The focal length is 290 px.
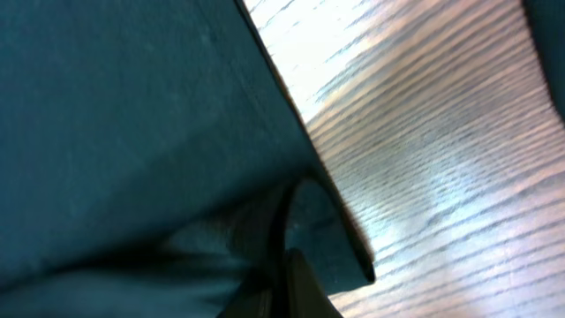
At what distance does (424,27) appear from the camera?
0.125m

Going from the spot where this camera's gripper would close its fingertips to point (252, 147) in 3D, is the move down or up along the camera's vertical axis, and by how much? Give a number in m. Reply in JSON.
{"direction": "up", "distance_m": 0.041}

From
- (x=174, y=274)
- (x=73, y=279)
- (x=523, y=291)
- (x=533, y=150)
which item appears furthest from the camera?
(x=73, y=279)

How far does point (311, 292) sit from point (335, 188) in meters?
0.106

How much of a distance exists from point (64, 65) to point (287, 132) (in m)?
0.142

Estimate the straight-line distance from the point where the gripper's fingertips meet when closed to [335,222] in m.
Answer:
0.084

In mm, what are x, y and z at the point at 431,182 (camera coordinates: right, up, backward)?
(80, -13, -150)

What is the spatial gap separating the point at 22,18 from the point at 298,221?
20.2cm

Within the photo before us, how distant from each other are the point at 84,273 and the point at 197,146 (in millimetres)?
168

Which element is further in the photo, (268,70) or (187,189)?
(187,189)

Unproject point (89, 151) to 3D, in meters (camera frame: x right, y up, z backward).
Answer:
(-0.131, 0.004, -0.196)

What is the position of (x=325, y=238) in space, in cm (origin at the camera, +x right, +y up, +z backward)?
(2.8, -5.0, -17.8)

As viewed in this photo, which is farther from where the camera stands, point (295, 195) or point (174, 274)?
point (174, 274)

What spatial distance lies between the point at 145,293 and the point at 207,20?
21.0 centimetres

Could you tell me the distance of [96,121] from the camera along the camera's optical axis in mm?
186

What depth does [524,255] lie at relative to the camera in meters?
0.152

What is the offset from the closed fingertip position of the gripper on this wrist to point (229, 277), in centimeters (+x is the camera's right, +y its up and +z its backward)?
(-3.6, -5.1, -10.9)

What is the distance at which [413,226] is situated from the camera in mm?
161

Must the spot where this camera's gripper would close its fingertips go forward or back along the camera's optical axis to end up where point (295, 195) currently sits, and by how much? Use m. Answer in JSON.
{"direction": "forward", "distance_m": 0.077}

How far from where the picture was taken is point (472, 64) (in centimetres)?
12.6

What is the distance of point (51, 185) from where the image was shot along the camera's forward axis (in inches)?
8.41

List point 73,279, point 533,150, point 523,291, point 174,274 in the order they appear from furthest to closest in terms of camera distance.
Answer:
1. point 73,279
2. point 174,274
3. point 523,291
4. point 533,150

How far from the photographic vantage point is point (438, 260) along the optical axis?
16.5 cm

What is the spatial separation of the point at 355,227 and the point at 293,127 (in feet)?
0.232

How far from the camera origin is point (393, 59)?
5.22 inches

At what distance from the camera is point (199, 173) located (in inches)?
7.23

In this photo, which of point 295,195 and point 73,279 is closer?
point 295,195
